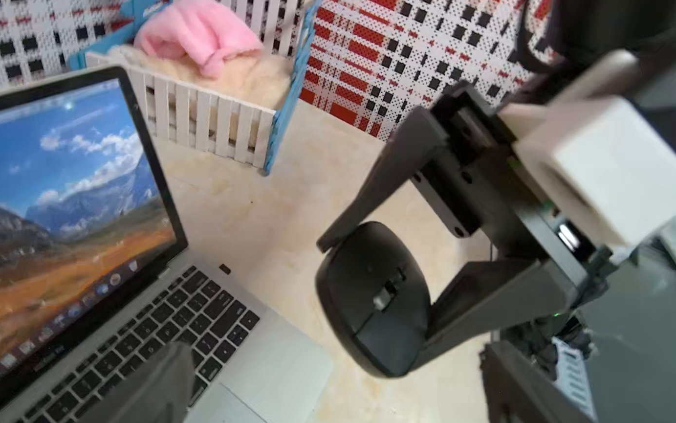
Seen from the camera, the surface at (297, 168) lies further off than the receiver at (225, 267) by about 6.4 inches.
Seen from the camera, the surface at (499, 222) lies further off than the surface at (625, 101) by about 3.7 inches.
Seen from the camera, the surface at (109, 324) lies further off than the surface at (77, 409) by about 1.7 inches.
Seen from the camera, the surface at (172, 309) lies further off than the surface at (43, 341) by about 2.5 inches.
